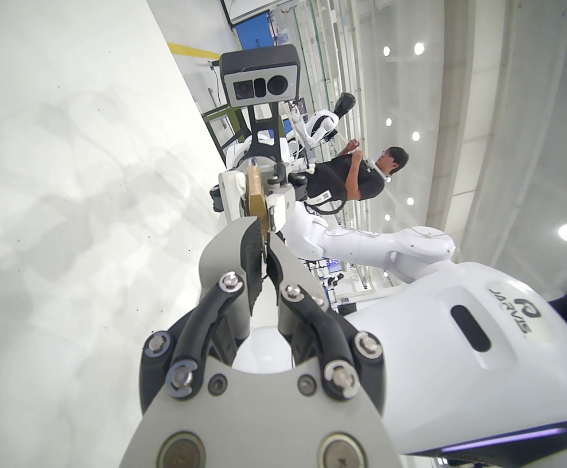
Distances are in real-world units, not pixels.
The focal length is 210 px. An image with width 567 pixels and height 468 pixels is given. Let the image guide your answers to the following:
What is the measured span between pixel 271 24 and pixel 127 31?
20.508 feet

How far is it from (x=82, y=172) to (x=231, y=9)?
6709 mm

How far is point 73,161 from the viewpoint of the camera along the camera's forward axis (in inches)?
8.39

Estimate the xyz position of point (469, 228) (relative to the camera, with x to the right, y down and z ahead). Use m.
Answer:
(3.622, -0.135, 3.611)

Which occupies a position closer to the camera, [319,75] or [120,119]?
[120,119]

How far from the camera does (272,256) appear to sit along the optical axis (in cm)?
10.9

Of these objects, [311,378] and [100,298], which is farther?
[100,298]

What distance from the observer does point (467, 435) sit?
22.6 centimetres

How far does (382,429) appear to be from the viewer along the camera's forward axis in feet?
0.158

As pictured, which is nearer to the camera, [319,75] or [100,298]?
[100,298]

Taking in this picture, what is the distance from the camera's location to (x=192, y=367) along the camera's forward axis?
0.061m

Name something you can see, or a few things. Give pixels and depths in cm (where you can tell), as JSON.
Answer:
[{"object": "key", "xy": [265, 233]}, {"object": "lock", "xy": [254, 191], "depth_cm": 12.7}]

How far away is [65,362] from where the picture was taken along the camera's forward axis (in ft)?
0.540

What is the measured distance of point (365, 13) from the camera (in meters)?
3.855

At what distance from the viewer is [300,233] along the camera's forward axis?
0.555 meters

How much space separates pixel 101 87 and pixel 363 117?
5976mm

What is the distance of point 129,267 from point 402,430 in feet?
1.363

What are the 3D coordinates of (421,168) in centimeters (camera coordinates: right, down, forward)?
(320.1, -141.8, 427.1)
